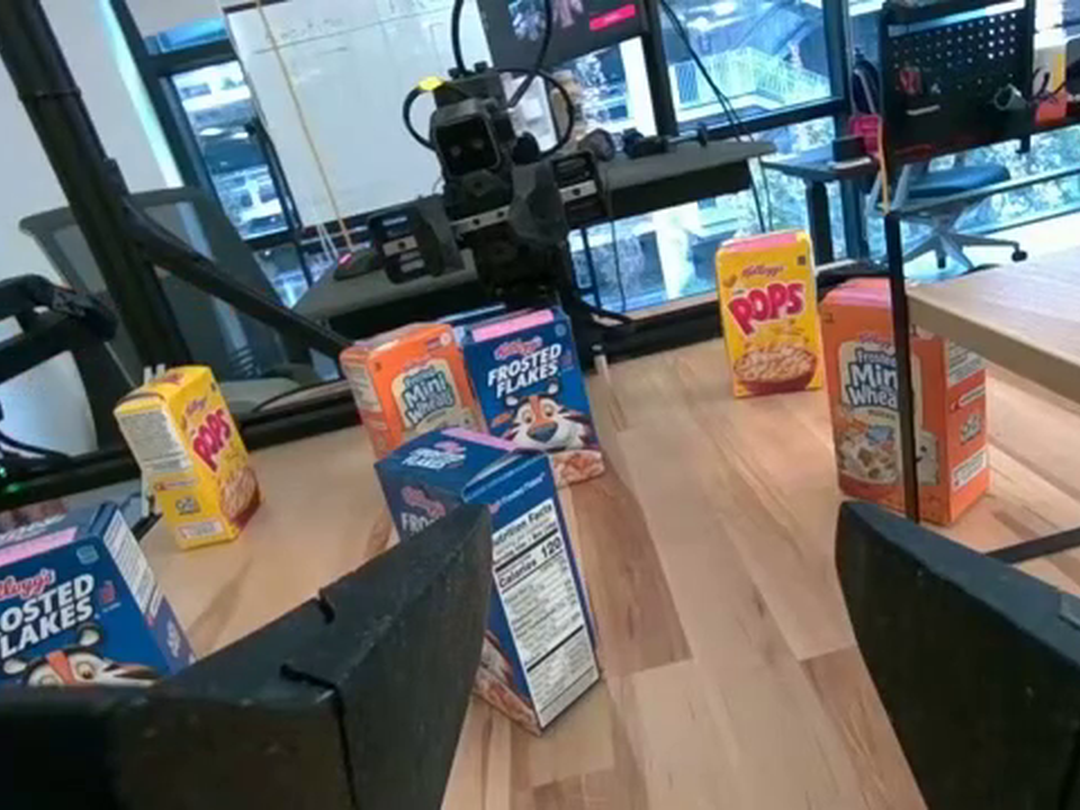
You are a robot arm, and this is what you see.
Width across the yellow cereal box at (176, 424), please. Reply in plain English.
Around 3.0 in across.
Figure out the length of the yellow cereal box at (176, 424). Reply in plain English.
around 5.2 in
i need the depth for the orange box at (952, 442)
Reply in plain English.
Approximately 14.7 in.
